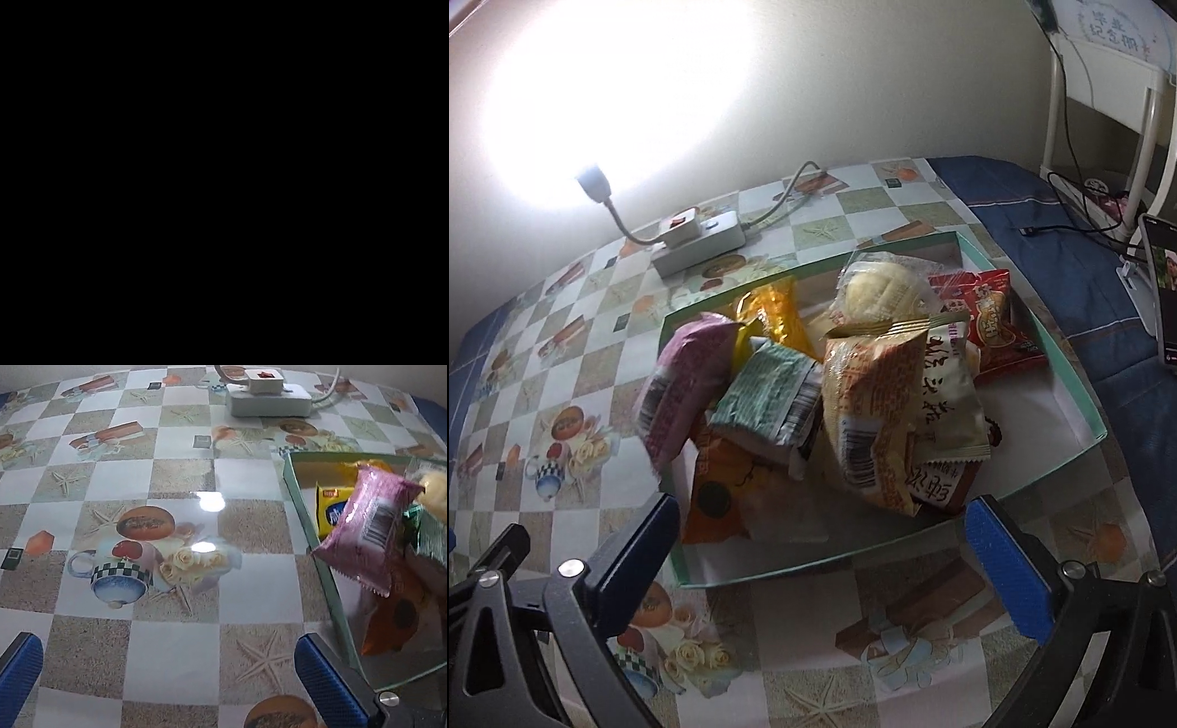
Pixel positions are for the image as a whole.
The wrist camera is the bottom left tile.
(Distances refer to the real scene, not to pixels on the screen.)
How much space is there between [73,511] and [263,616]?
0.673 ft

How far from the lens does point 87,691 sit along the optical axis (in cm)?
17.9

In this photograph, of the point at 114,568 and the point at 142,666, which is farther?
the point at 114,568

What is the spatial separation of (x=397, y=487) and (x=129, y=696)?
0.24 meters

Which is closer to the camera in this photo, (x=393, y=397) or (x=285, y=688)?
(x=285, y=688)

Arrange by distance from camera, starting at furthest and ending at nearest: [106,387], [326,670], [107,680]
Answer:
[106,387]
[107,680]
[326,670]

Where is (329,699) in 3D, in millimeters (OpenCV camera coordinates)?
(36, 48, 83)

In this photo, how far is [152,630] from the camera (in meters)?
0.21

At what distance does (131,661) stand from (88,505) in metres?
0.16

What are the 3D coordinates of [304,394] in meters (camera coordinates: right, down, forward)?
(0.122, -0.209, 0.371)

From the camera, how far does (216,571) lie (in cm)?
24.3

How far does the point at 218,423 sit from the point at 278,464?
0.328 ft

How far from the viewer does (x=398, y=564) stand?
196 mm

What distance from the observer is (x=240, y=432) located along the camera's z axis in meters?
0.35

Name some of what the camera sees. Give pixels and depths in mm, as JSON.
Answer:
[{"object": "table", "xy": [120, 488], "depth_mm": 288}]

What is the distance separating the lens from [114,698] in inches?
7.04

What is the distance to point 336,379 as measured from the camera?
41.8cm

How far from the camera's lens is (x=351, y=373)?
0.47 meters
